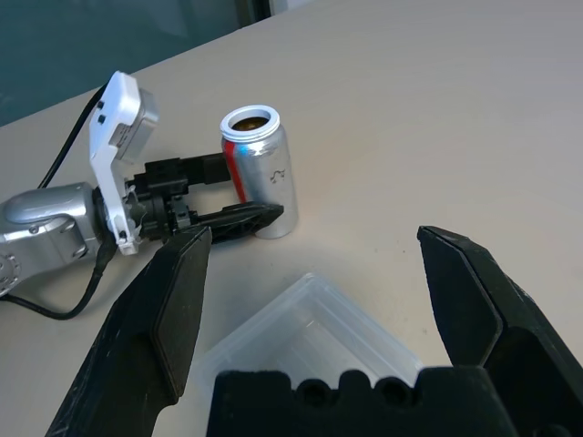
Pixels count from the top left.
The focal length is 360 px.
Is the surface at x=421, y=312 less than 14 inches away from where the picture was taken?
=> yes
Which has the larger distance to the camera, the surface at x=120, y=374 or the surface at x=184, y=332?
=> the surface at x=184, y=332
How far from the camera would you say the surface at x=404, y=158 is?
=> 16.2 inches
Estimate the distance that separates the surface at x=139, y=306 and the surface at x=421, y=312.
=> 9.6 inches
Please give distance of the surface at x=120, y=374 from the surface at x=128, y=235.
=> 8.8 inches
